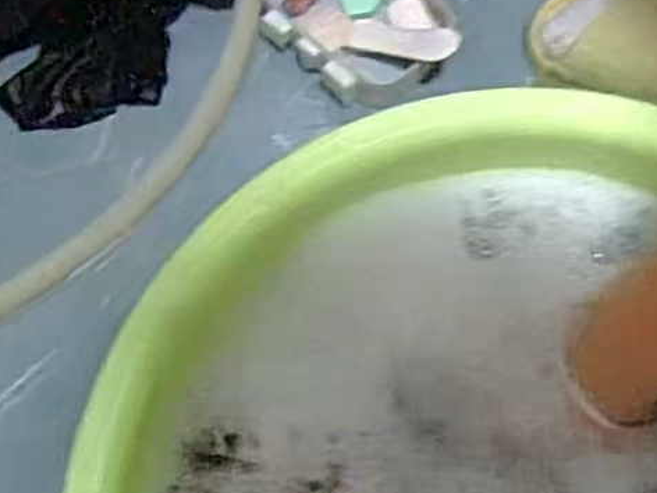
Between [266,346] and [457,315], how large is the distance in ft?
0.301

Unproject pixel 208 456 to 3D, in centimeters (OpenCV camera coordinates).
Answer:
(-5.4, 9.4, 41.2)

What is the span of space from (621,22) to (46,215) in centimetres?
39.5

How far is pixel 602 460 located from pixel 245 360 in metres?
0.171

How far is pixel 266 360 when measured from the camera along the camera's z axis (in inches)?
16.73

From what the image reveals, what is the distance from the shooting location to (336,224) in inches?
17.58

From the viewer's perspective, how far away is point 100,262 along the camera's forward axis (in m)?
0.589

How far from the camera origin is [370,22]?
62.7cm

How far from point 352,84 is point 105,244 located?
192 mm

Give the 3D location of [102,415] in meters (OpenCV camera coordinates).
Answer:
(-0.101, 0.076, 0.413)

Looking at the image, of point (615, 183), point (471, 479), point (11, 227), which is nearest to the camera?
point (471, 479)

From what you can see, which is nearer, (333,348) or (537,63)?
(333,348)

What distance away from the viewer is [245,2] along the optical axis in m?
0.637

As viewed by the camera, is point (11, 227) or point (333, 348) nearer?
point (333, 348)

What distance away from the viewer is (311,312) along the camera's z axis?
0.433 metres

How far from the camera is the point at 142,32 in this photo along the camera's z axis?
25.13 inches

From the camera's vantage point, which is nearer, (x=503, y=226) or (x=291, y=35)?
(x=503, y=226)

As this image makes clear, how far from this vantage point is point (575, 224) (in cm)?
45.2

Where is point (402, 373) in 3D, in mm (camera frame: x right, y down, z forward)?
(35, 59, 425)

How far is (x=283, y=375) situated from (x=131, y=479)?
8.1cm

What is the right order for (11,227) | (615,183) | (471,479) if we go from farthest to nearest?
(11,227), (615,183), (471,479)

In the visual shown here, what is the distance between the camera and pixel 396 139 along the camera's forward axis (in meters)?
0.435

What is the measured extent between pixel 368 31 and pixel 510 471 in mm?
332
